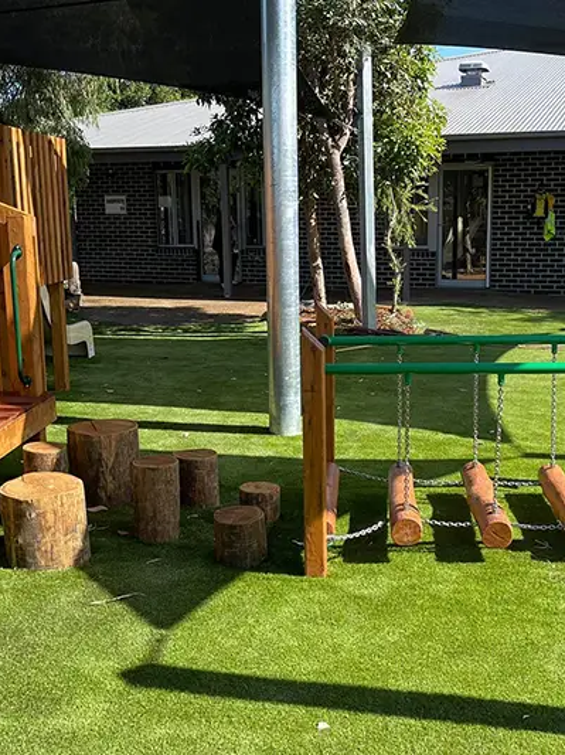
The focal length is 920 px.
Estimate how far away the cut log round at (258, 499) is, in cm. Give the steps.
Edge pixels: (269, 481), (269, 524)
Actual size ≈ 22.3 cm
Apparent size = 524 - 481 = 43 px
Distance = focal length · actual size / apparent size = 920 · 22.3 / 43 = 477.1 cm
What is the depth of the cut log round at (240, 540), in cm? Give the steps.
Edge pixels: (240, 505), (240, 568)
Actual size ≈ 29.4 cm
Apparent size = 568 - 505 = 63 px
Distance = focal length · actual size / apparent size = 920 · 29.4 / 63 = 429.3 cm
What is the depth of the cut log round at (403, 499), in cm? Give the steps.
Edge pixels: (402, 461), (405, 546)
Actual size ≈ 38.9 cm
Apparent size = √((405 - 402)² + (546 - 461)²) = 85 px
Distance = focal length · actual size / apparent size = 920 · 38.9 / 85 = 421.0 cm
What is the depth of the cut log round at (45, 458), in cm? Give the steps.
Edge pixels: (22, 457), (67, 457)
Actual size ≈ 24.7 cm
Apparent size = 67 - 22 = 45 px
Distance = focal length · actual size / apparent size = 920 · 24.7 / 45 = 505.0 cm
